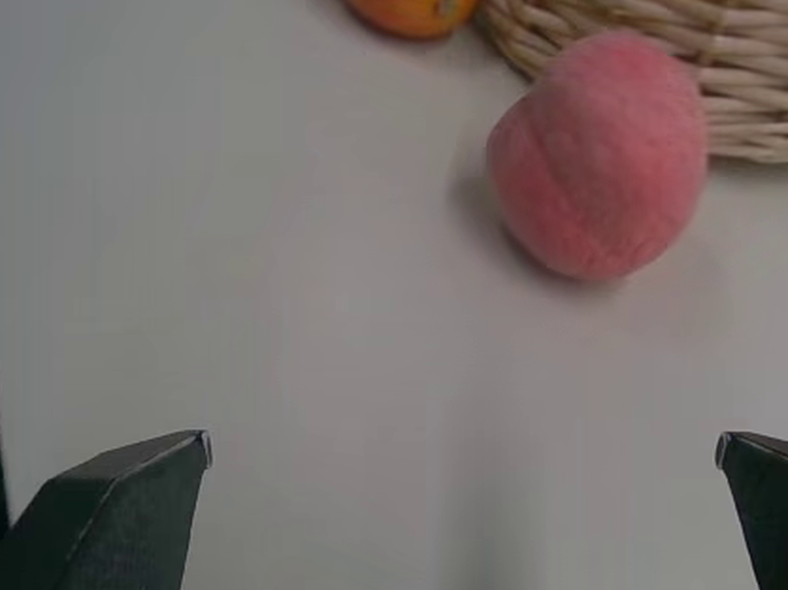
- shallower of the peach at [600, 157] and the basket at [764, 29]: peach
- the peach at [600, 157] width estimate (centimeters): 6.2
